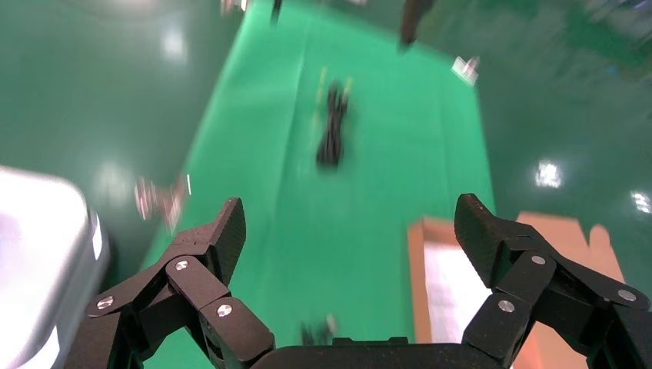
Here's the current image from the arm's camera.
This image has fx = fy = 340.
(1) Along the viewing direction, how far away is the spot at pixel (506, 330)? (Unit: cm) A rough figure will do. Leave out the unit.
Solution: 7
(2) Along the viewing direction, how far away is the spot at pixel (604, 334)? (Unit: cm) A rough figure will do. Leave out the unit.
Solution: 9
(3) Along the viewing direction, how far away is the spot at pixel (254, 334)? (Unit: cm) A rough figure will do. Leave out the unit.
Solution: 8
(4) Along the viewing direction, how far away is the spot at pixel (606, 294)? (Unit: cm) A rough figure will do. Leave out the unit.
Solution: 9
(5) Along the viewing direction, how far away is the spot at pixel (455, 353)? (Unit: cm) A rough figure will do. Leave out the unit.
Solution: 7
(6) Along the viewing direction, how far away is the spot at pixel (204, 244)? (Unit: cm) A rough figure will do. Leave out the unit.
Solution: 11
